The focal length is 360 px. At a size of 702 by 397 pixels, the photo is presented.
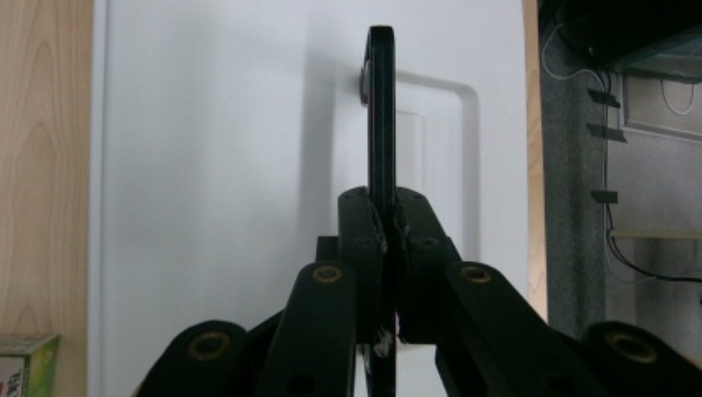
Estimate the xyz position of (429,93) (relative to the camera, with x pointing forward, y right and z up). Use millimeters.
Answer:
(222, 49, 65)

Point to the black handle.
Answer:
[381, 116]

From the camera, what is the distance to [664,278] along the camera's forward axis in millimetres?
1416

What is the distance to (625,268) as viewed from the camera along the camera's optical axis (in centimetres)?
135.8

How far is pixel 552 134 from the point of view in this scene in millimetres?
1264

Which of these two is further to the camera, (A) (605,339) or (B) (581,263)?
(B) (581,263)

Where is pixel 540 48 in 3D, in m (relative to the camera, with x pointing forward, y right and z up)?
(1.265, 0.673, 0.529)

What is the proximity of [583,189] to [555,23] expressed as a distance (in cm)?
61.3

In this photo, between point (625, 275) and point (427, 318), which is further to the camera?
point (625, 275)

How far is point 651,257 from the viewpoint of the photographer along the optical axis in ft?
4.626

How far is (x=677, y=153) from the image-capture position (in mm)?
1512

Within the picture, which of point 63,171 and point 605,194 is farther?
point 605,194

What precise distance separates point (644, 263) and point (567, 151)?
0.574m

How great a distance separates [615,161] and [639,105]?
28.7 centimetres

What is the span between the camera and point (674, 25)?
1.056 m

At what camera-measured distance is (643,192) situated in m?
1.421

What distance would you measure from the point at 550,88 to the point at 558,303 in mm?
755

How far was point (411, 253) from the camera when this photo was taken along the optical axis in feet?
0.255
